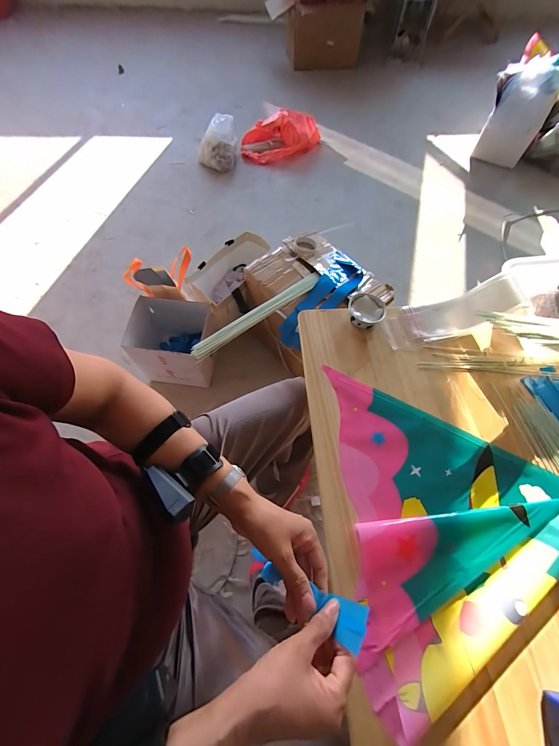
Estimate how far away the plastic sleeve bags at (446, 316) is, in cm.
66.3
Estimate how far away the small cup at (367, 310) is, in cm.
66.3
